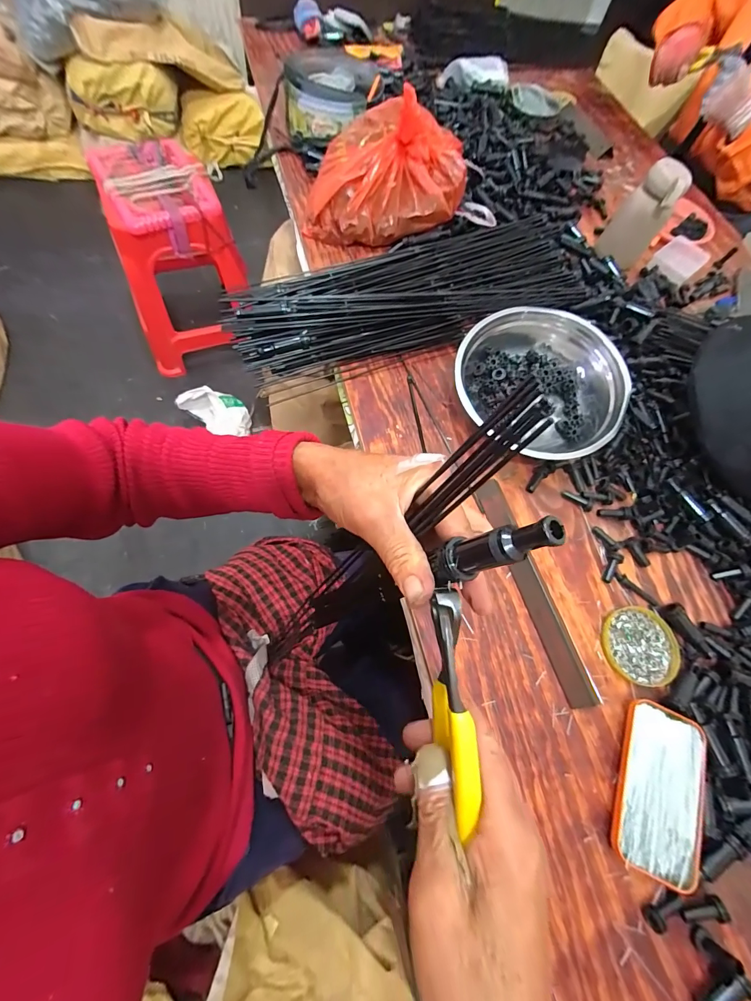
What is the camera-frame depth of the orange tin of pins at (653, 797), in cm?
37.3
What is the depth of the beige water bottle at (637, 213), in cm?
65.4
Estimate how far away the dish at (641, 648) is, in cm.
43.8
